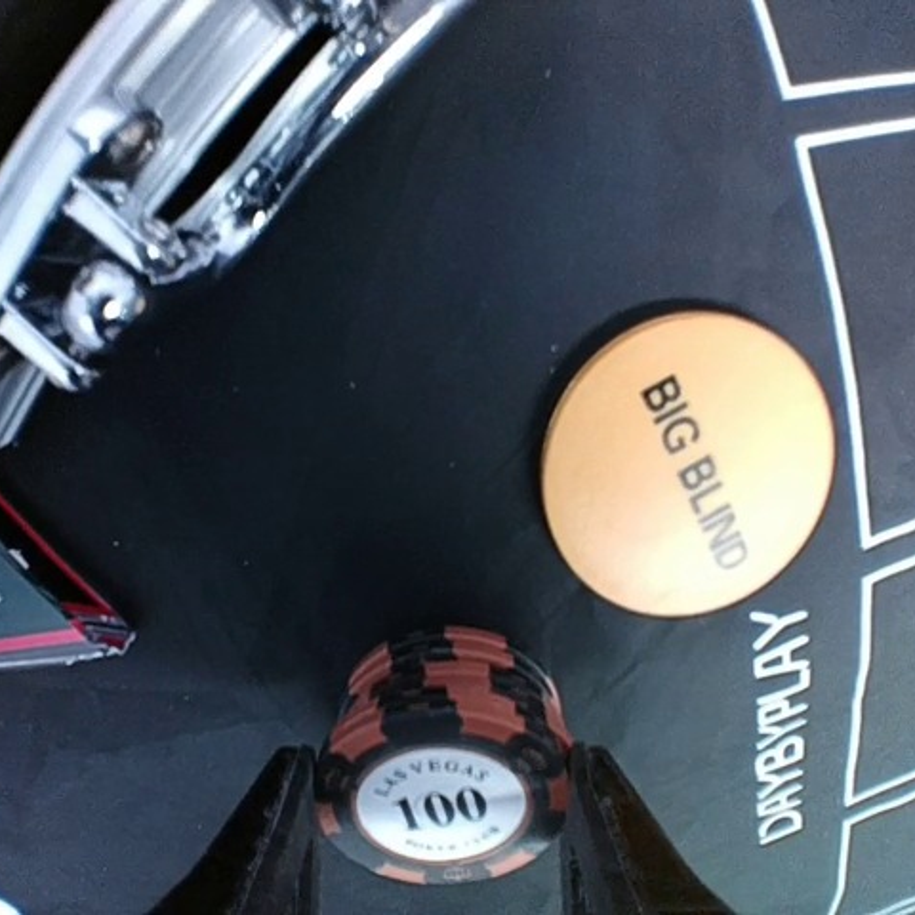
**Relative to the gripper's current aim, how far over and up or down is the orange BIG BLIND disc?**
1.5 inches to the right, 1.8 inches up

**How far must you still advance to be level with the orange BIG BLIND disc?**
Approx. 0.8 inches

